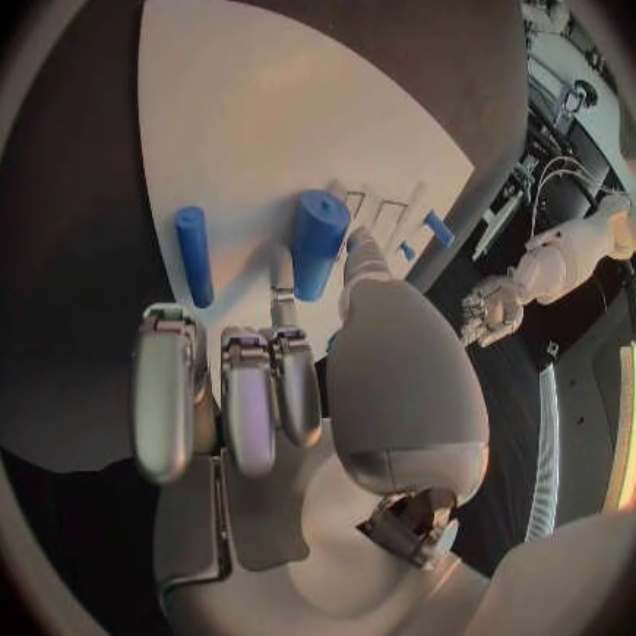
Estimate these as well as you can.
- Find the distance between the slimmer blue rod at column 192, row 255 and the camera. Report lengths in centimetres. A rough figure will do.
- 8 cm
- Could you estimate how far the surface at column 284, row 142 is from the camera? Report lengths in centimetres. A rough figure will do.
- 9 cm
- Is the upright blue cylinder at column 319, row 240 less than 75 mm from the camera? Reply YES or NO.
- NO
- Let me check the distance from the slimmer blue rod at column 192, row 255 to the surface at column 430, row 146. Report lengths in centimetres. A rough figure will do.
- 21 cm
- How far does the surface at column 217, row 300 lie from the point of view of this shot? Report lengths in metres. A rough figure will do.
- 0.14 m
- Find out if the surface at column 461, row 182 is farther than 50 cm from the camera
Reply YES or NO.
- NO
